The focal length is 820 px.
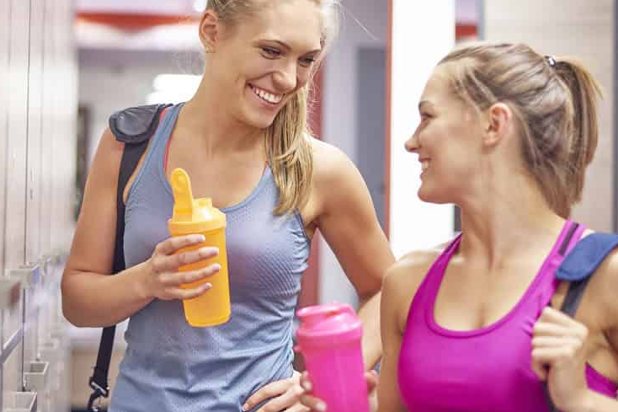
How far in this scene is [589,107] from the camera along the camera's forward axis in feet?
4.53

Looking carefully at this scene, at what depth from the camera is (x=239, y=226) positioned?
1.35 metres

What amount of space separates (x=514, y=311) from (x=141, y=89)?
323 inches

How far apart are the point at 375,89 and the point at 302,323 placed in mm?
4220

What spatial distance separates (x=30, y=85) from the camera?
1.76 m

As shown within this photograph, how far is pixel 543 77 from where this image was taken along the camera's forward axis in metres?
1.34

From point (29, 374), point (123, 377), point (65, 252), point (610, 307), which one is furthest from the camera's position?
point (65, 252)

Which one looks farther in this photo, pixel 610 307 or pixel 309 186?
pixel 309 186

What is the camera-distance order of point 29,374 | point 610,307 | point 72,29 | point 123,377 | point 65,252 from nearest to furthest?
1. point 610,307
2. point 123,377
3. point 29,374
4. point 65,252
5. point 72,29

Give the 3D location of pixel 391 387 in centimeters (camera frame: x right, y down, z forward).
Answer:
(14, 32, 144)

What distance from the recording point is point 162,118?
1.48 meters

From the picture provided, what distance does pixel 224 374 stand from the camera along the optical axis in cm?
133

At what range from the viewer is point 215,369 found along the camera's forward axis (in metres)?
1.33

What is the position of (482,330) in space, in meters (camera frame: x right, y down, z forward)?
(0.26, 0.18, 1.23)

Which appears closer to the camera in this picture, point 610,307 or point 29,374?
point 610,307

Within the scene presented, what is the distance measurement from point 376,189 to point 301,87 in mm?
3929

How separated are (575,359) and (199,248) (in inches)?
20.4

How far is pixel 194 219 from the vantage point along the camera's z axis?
1.16m

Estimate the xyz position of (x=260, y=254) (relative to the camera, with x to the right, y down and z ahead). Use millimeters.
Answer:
(-79, 80, 1340)

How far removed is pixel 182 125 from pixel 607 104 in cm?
218

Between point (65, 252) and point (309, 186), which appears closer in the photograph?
point (309, 186)

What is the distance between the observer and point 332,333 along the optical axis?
1058 millimetres

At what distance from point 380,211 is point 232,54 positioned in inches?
161
